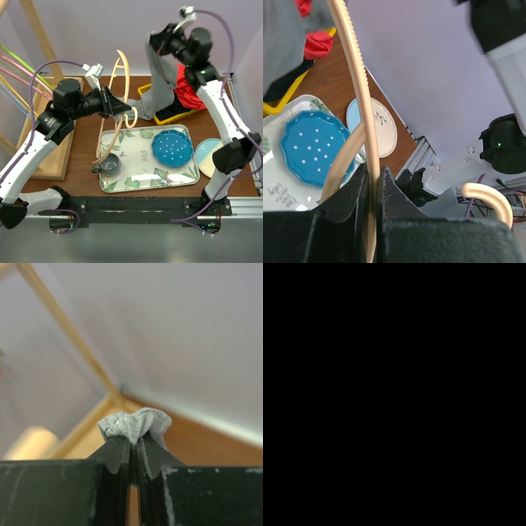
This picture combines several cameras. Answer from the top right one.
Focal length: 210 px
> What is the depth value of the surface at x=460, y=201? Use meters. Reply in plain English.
Maybe 0.895 m.
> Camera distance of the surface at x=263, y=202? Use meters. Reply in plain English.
Depth: 0.400 m.
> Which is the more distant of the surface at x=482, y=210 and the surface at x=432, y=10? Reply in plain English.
The surface at x=482, y=210 sits farther back.
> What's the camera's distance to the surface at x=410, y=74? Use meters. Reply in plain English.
The depth is 0.785 m.
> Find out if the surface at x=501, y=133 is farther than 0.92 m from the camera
No
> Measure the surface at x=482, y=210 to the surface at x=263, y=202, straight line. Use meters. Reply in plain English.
About 0.728 m apart.
